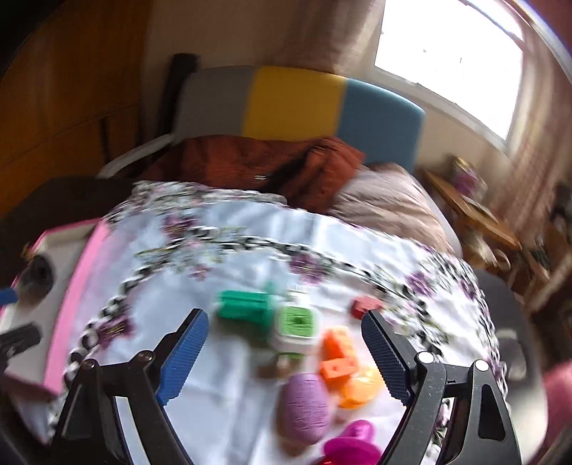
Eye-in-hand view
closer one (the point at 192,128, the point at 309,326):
the point at 309,326
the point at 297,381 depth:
7.1 inches
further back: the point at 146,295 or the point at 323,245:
the point at 323,245
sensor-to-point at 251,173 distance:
24.0 inches
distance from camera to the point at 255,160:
26.2 inches
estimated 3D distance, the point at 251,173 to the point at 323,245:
14.2 inches
